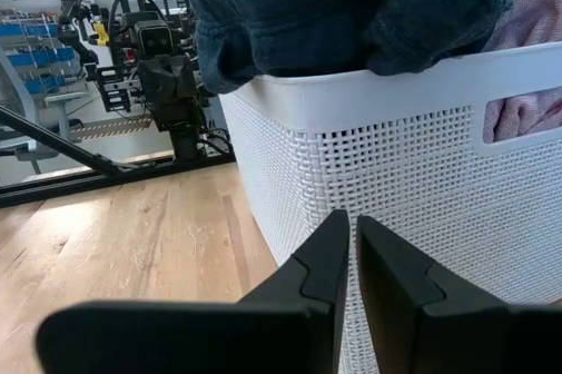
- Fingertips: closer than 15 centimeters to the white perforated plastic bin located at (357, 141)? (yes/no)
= yes
